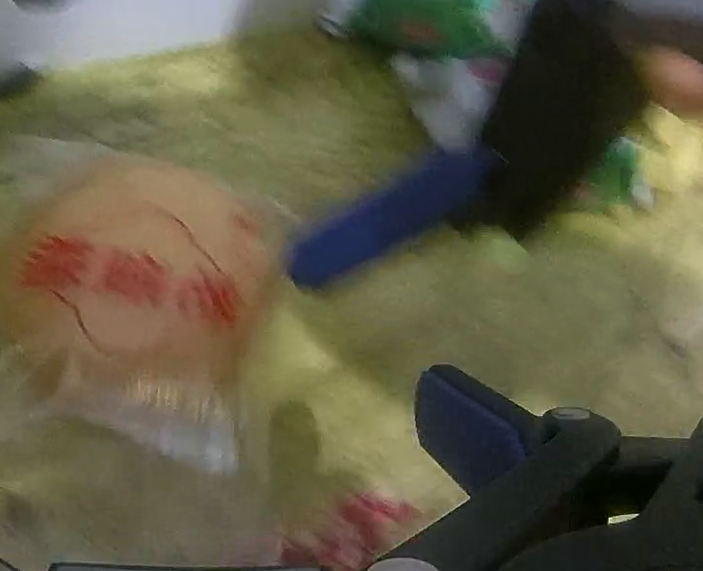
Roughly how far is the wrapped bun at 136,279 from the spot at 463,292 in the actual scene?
About 13.2 cm
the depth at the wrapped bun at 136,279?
About 15.8 cm
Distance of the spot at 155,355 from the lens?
About 15.6 cm
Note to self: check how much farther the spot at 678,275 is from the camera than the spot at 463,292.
About 5.5 cm
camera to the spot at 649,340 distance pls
About 28.0 cm
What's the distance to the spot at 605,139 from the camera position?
About 16.2 cm
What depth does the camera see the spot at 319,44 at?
About 30.4 cm
